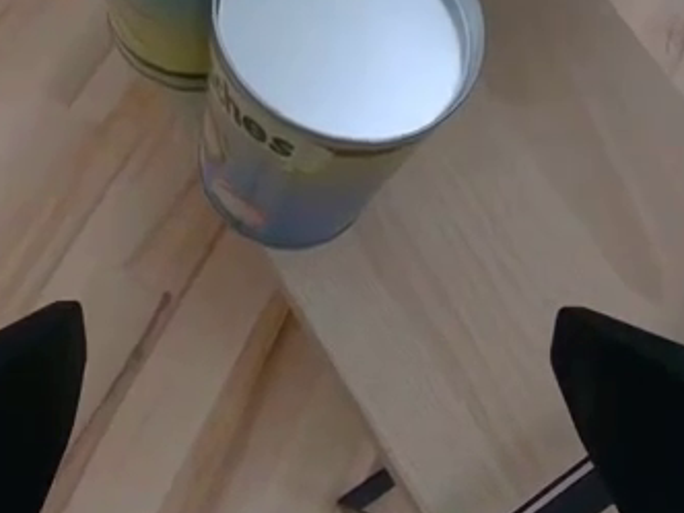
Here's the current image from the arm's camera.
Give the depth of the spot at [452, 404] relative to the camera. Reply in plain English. About 9.7 in from the camera.
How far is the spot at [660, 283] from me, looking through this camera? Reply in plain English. About 11.0 in.
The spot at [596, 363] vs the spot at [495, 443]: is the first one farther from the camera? No
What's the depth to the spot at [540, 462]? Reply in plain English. Roughly 9.8 in from the viewpoint.
